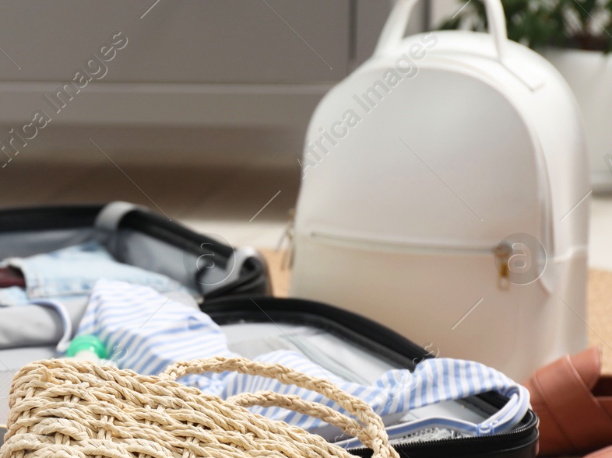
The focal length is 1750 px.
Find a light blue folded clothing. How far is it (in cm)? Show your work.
Location: (196, 338)
Endpoints: (80, 323), (521, 417)
Apparent size = √((521 - 80)² + (417 - 323)²) = 451 px
Actual size ≈ 34.6 cm
Distance = focal length × actual size / apparent size = 1750 × 34.6 / 451 = 134.3 cm
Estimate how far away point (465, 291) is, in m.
1.435
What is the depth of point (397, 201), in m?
1.436
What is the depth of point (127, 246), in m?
1.774
